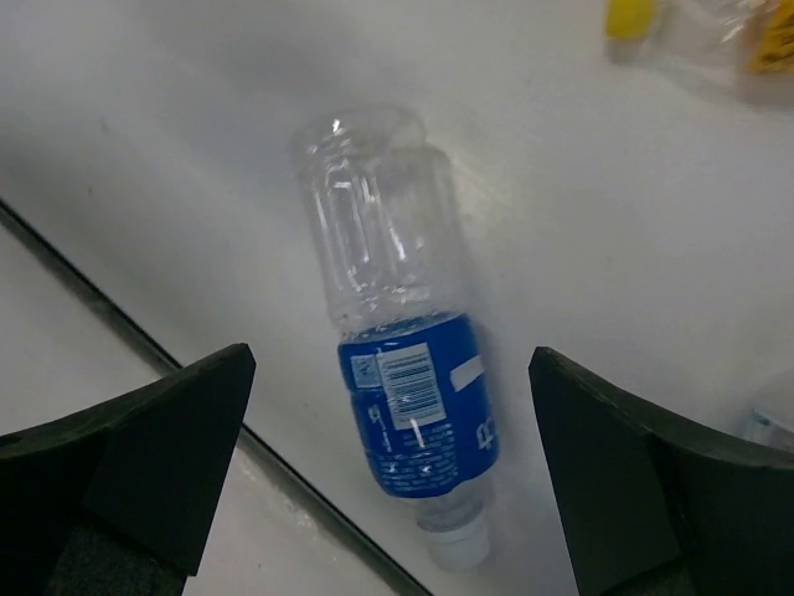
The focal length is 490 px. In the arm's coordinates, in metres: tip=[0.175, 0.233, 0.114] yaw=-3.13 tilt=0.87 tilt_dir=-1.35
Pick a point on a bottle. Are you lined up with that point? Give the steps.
Bottle: at (376, 185)
Spot straight below the gripper: (422, 338)
Error right in the image ≈ -0.038 m
Error up in the image ≈ 0.073 m
Image right, in the arm's axes = (cos(yaw), sin(yaw)) = (cos(-3.13), sin(-3.13)) = (-1.000, -0.012)
Image up, in the arm's axes = (-sin(yaw), cos(yaw)) = (0.012, -1.000)
Move = error right * image right + error up * image up = -0.038 * (-1.000, -0.012) + 0.073 * (0.012, -1.000) = (0.039, -0.073) m
New position = tip + move = (0.175, 0.233) + (0.039, -0.073) = (0.214, 0.160) m
Distance to move = sqrt(0.039^2 + (-0.073)^2) = 0.083 m
Lined up (within 0.02 m)? 0.083 >= 0.02, so no
